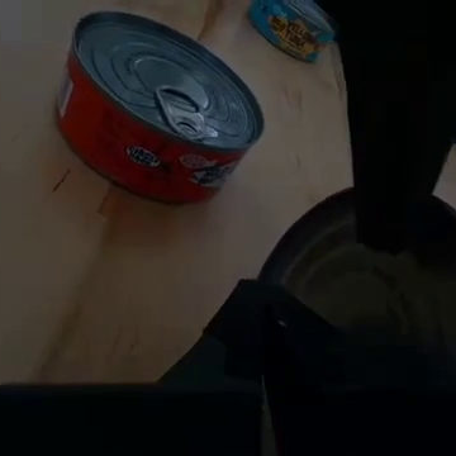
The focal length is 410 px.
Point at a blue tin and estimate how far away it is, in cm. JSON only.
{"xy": [290, 20], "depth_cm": 36.3}
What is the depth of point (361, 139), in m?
0.089
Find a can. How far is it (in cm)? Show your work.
Position in the image: (161, 118)
Edge pixels: (68, 62), (239, 160)
Size in pixels = √((239 − 68)² + (160 − 62)²) = 197 px
Actual size ≈ 7.3 cm
Distance = focal length × actual size / size in pixels = 410 × 7.3 / 197 = 15.2 cm
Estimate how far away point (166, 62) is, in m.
0.175
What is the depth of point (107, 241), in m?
0.142
